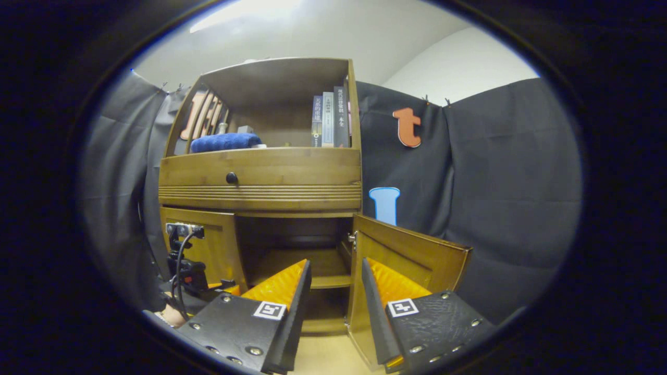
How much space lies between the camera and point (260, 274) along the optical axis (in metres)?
0.370

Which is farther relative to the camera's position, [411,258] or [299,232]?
[299,232]

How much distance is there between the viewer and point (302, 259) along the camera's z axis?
50.6cm

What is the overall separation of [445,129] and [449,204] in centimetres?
54.6

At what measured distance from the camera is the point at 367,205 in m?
0.754

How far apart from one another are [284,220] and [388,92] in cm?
106.1

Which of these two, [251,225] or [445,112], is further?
[445,112]

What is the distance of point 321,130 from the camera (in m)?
0.466

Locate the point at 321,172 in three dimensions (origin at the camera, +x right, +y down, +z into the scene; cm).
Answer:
(-2.5, -4.3, 32.5)

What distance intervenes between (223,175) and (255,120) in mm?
563

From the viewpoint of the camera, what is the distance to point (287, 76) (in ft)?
1.683

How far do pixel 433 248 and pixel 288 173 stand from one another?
0.928ft

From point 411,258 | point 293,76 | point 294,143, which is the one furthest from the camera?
point 294,143

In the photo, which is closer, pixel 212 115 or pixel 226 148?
pixel 226 148

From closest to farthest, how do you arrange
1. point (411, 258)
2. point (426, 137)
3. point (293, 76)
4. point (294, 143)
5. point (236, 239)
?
1. point (411, 258)
2. point (236, 239)
3. point (293, 76)
4. point (294, 143)
5. point (426, 137)

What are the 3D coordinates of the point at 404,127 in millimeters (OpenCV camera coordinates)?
(390, -402, 818)

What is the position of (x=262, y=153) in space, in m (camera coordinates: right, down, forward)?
(-0.149, -0.090, 0.319)

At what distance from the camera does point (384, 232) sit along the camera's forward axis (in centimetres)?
20.1

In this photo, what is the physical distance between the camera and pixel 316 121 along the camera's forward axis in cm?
48.0

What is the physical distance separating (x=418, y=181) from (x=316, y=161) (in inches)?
25.61

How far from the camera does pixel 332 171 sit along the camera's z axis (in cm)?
32.7

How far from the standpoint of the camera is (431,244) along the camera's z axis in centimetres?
11.9

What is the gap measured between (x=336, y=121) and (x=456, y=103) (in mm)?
984
